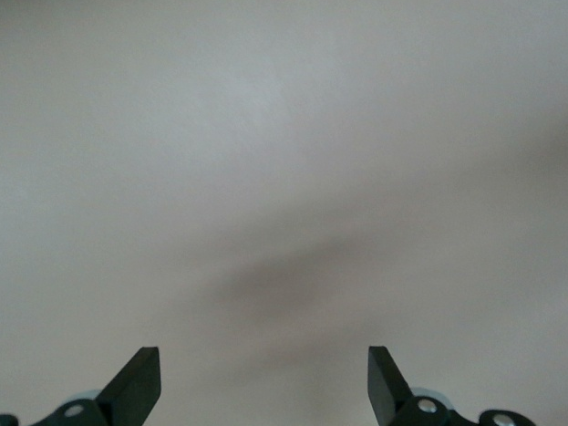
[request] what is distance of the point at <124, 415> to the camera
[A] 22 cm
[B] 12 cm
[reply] [B]
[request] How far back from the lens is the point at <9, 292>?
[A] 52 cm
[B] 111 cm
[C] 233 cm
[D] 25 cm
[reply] [A]
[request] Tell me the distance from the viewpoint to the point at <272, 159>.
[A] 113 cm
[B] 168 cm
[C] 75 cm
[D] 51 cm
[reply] [D]
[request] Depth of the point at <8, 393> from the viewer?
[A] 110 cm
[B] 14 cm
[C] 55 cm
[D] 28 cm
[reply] [C]
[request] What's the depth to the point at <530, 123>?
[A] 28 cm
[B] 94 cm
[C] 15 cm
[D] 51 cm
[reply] [D]
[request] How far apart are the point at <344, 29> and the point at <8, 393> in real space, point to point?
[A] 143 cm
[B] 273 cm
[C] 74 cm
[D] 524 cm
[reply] [C]
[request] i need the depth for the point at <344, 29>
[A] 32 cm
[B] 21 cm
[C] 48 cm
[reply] [C]
